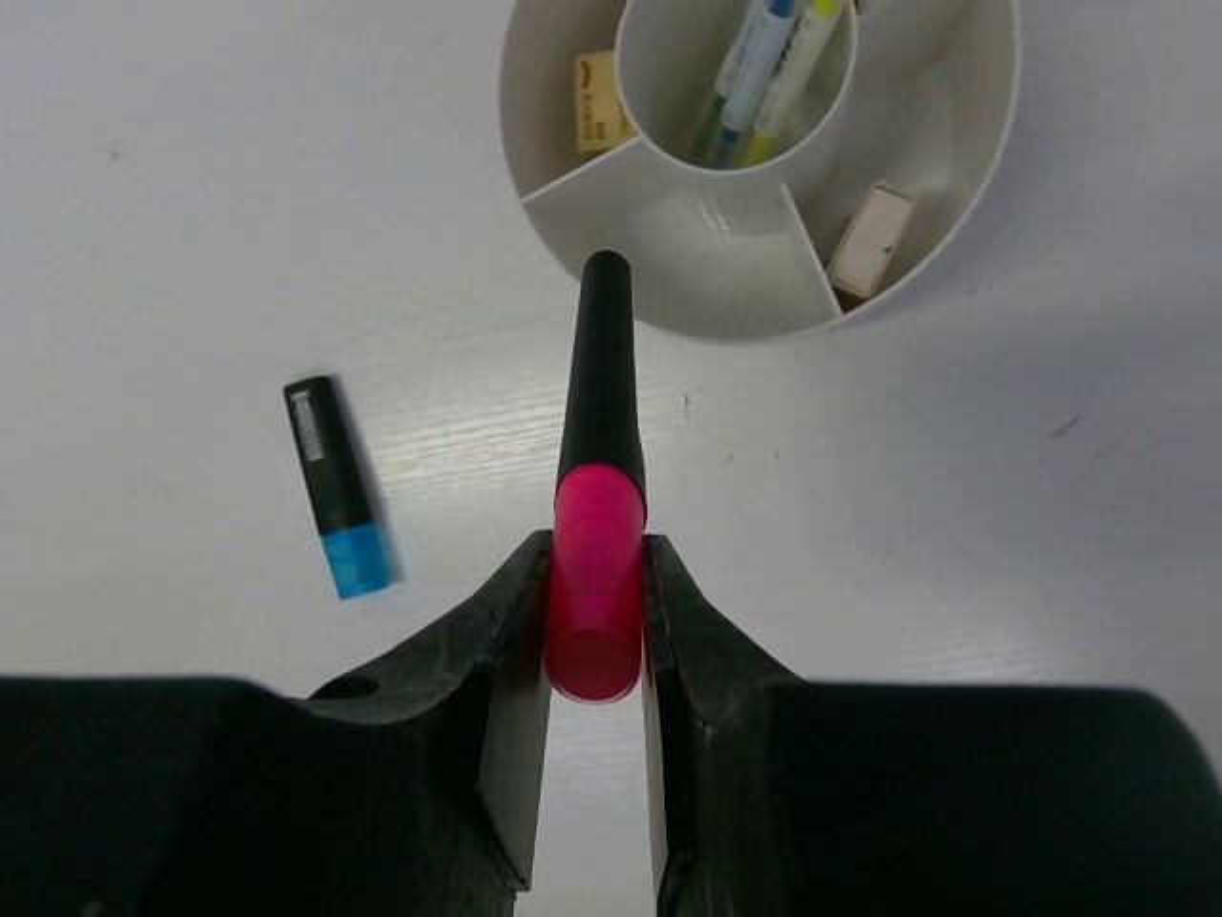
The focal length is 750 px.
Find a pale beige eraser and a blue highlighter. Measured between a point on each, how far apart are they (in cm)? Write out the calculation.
Pale beige eraser: pixel (869, 239), depth ≈ 21.9 cm
Blue highlighter: pixel (340, 488), depth ≈ 34.6 cm
Offset in the image plane ≈ 21.8 cm
Depth offset = 34.6 - 21.9 = 12.7 cm
Distance = sqrt(offset in the image plane^2 + depth offset^2) = sqrt(21.8^2 + 12.7^2) = 25.2 cm
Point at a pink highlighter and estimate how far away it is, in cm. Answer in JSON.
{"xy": [596, 516], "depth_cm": 12.6}
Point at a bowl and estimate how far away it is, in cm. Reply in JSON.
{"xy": [711, 268], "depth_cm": 29.2}
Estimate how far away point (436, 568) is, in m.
0.355
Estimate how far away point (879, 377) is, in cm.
30.3
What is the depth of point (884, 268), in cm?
21.8
